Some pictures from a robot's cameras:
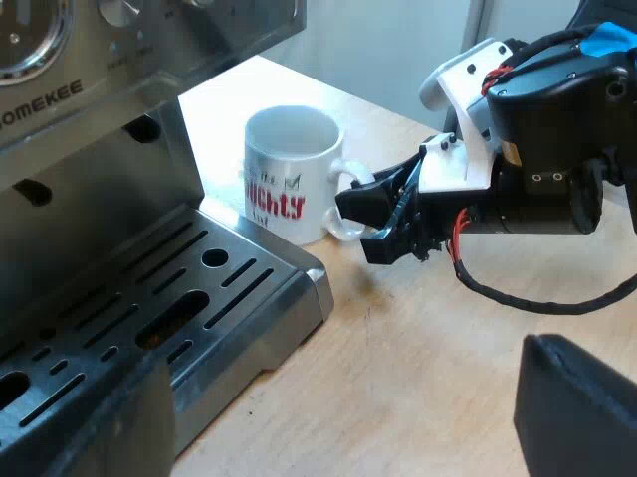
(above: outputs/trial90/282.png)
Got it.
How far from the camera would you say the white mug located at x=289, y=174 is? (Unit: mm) 459 mm or so.
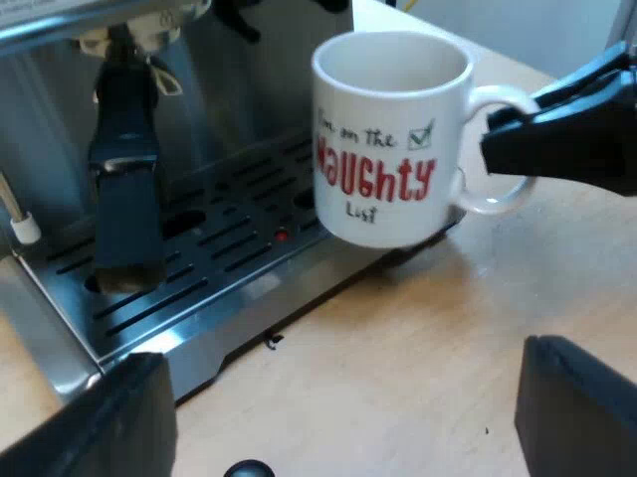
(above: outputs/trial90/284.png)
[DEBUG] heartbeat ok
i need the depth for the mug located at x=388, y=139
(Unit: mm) It's roughly 288 mm from the lens.
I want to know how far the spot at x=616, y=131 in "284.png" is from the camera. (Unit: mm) 270 mm or so.
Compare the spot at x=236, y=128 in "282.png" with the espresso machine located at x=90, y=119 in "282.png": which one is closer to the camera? The espresso machine located at x=90, y=119 in "282.png" is closer to the camera.
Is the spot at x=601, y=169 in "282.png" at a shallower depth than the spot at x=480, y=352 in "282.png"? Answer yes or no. yes
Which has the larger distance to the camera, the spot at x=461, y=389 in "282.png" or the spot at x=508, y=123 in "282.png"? Looks like the spot at x=461, y=389 in "282.png".
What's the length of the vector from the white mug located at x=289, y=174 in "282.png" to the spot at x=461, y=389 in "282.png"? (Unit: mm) About 202 mm apart.
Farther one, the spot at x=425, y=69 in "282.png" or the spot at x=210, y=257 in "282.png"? I think the spot at x=425, y=69 in "282.png".
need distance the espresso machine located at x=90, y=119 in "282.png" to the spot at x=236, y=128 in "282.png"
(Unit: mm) I'd say 422 mm.
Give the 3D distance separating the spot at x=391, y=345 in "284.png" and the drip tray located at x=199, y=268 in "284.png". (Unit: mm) 136 mm
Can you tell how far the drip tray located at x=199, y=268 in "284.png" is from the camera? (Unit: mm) Its depth is about 371 mm.
